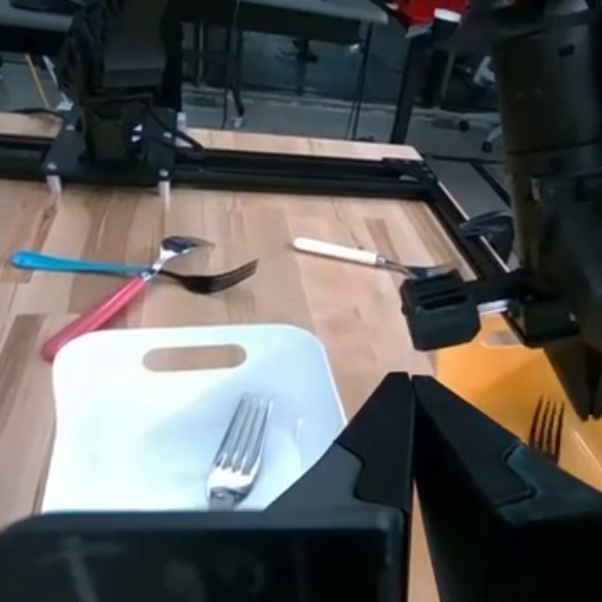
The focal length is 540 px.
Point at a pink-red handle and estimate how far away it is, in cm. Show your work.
Pixel: (104, 311)
Edges: (42, 354), (146, 282)
Apparent size = √((146 - 42)² + (354 - 282)²) = 126 px
Physical size ≈ 10.0 cm
Distance = focal length × physical size / apparent size = 540 × 10.0 / 126 = 42.9 cm
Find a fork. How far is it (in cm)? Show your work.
Pixel: (238, 462)
Edges: (220, 446), (259, 461)
Apparent size = √((259 - 220)² + (461 - 446)²) = 42 px
Physical size ≈ 2.5 cm
Distance = focal length × physical size / apparent size = 540 × 2.5 / 42 = 32.1 cm
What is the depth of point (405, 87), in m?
2.559
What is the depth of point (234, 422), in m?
0.324
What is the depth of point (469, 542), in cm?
6.6
